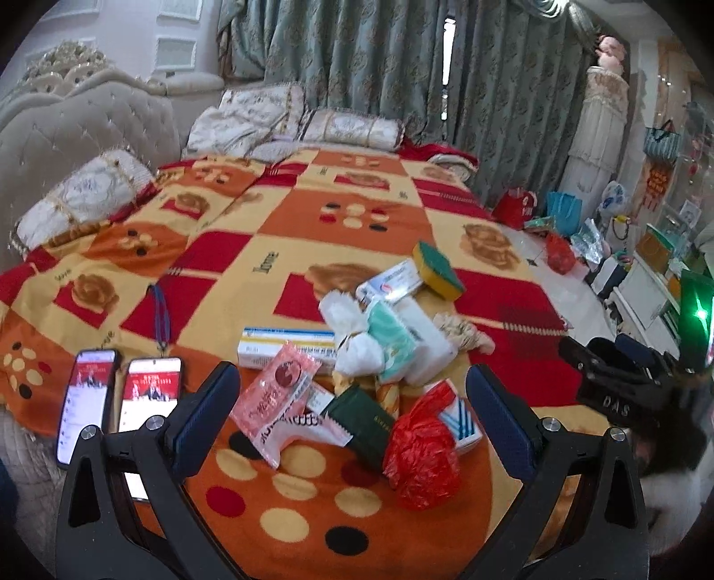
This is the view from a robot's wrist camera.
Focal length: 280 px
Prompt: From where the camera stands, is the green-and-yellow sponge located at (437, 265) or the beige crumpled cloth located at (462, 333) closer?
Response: The beige crumpled cloth

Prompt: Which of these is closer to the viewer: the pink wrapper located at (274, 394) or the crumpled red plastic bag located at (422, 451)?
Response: The crumpled red plastic bag

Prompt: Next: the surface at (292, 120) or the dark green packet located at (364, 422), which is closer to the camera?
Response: The dark green packet located at (364, 422)

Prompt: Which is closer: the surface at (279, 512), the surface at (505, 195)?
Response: The surface at (279, 512)

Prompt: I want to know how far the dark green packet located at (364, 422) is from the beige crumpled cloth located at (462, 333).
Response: 14.9 cm

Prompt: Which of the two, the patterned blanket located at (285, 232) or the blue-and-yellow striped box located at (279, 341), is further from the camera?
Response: The patterned blanket

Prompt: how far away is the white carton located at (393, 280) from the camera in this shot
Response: 36.9 cm

